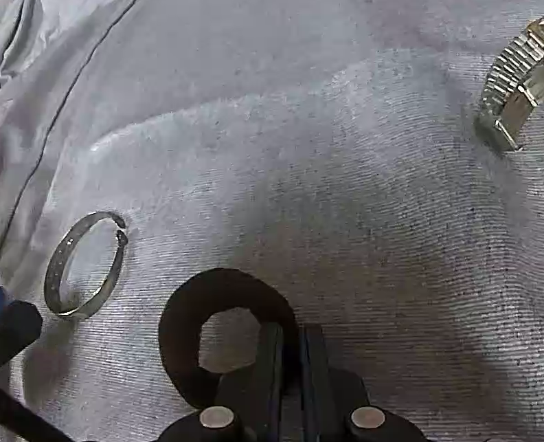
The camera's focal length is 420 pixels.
Query: the depth at the spot at pixel 272,190?
Result: In this image, the depth of the spot at pixel 272,190 is roughly 16.7 cm.
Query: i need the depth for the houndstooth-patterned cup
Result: I can't see the houndstooth-patterned cup here.
Query: Give the pixel coordinates of a silver watch.
Result: 539,70
Query: What is the true 3D distance from the spot at pixel 448,84 to the spot at pixel 45,376?
Result: Between the spot at pixel 448,84 and the spot at pixel 45,376, the distance is 23.1 cm.
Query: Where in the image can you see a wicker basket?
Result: This image doesn't seem to have a wicker basket in it.
